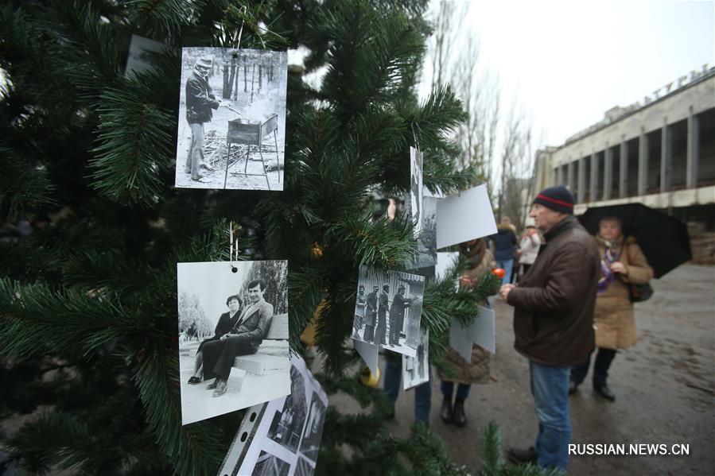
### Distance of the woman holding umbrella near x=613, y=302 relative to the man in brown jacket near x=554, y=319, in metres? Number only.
1.4

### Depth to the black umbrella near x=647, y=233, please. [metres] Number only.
3.5

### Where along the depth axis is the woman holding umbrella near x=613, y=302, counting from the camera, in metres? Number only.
3.6

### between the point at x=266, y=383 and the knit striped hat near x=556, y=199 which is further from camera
knit striped hat near x=556, y=199

